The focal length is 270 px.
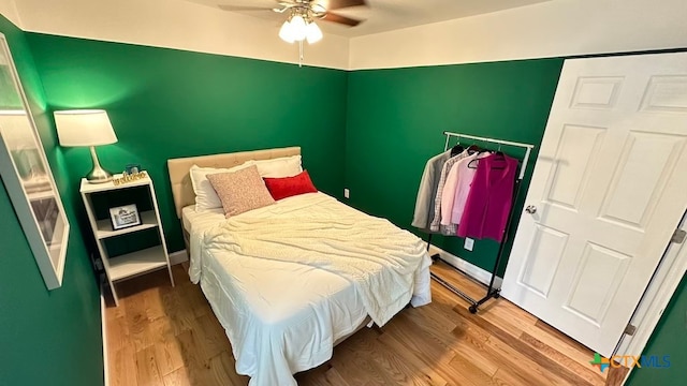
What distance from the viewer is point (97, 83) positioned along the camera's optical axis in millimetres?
2076

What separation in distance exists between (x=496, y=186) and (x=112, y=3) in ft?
10.5

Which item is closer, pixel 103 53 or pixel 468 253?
pixel 103 53

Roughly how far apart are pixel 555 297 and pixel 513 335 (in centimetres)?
44

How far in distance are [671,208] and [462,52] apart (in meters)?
1.78

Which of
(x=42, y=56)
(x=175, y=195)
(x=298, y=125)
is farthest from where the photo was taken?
(x=298, y=125)

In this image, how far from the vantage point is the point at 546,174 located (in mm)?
2014

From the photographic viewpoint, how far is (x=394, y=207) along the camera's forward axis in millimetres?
3357

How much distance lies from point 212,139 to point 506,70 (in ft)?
8.82

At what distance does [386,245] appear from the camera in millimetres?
1919

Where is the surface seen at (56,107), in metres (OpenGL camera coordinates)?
(-2.08, 0.62, -1.98)

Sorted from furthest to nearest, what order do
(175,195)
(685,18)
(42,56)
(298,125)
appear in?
(298,125)
(175,195)
(42,56)
(685,18)

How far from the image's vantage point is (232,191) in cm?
236

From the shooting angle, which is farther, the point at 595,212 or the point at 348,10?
the point at 348,10

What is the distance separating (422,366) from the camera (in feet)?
5.88

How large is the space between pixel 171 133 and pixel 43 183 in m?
1.37

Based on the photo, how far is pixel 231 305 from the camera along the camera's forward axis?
5.12ft

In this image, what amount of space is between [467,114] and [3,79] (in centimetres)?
284

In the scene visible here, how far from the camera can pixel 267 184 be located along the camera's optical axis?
8.77 feet

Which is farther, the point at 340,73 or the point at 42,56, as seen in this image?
the point at 340,73

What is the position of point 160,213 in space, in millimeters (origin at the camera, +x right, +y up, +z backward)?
(-1725, -197, -2578)

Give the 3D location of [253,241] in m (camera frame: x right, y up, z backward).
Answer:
(-0.61, -0.33, -1.87)

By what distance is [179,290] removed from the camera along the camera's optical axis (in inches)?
93.2
